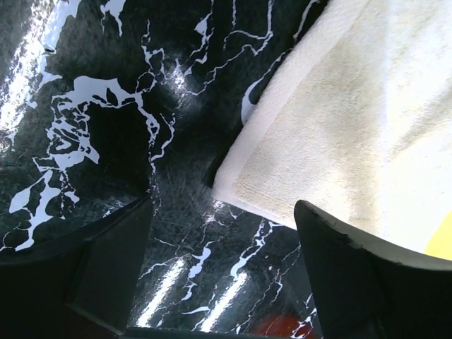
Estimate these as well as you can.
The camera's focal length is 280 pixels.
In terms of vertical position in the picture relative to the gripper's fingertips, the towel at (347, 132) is further up.
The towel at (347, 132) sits 10 cm from the gripper's fingertips.
